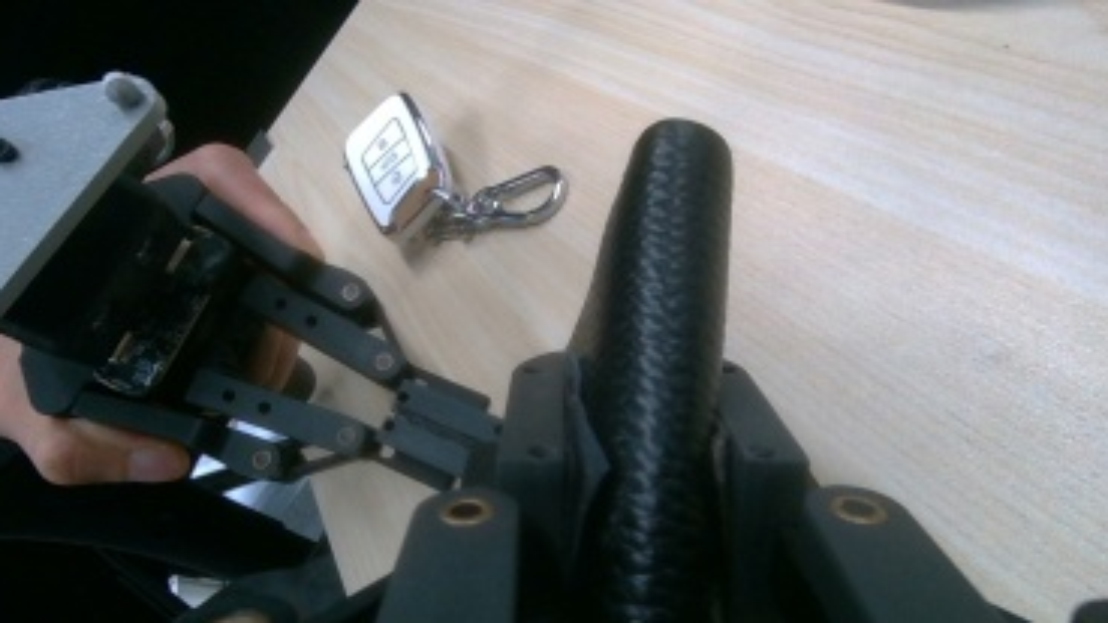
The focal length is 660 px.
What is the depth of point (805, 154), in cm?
17.5
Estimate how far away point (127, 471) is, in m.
0.179
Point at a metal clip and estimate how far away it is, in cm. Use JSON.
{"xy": [468, 218], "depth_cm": 25.5}
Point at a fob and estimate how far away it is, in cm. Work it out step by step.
Location: (395, 164)
Opposite edges: (360, 190), (439, 145)
Size in the image = √((439 − 360)² + (190 − 145)²) = 91 px
True size ≈ 3.8 cm
Depth = focal length × true size / size in the image = 660 × 3.8 / 91 = 27.6 cm
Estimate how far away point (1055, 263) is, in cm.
13.0
